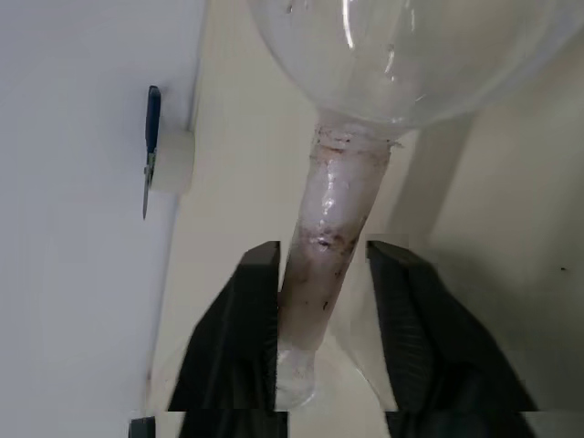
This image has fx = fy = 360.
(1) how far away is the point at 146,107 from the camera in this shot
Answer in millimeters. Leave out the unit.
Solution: 461
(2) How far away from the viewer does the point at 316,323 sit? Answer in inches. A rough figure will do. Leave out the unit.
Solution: 4
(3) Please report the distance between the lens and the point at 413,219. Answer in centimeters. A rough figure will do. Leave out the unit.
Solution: 11
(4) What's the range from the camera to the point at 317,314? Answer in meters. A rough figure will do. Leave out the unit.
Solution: 0.10
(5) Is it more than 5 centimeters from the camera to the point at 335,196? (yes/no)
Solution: Yes
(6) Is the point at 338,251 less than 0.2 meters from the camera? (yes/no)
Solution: Yes
